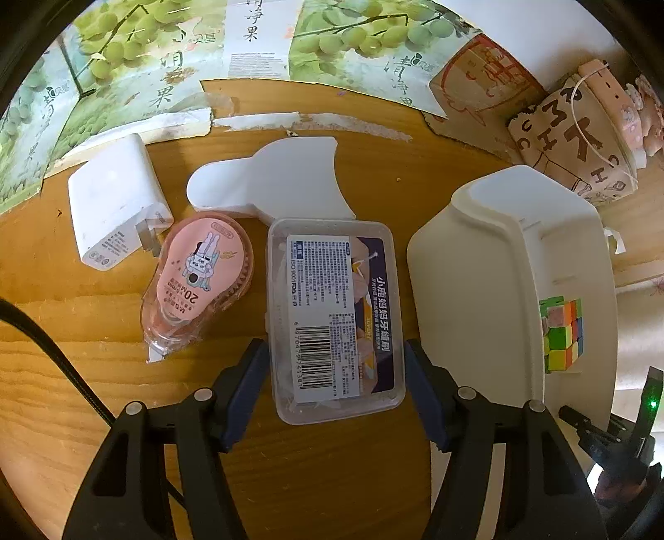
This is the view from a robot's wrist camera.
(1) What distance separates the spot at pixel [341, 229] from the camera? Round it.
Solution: Approximately 11 cm.
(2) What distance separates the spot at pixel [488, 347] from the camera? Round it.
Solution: Approximately 9 cm.
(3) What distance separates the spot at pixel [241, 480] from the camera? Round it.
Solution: Approximately 10 cm.
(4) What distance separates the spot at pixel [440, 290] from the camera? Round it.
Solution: Approximately 12 cm.
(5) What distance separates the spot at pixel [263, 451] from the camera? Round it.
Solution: Approximately 11 cm.
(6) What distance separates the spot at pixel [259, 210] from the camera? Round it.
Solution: Approximately 12 cm.
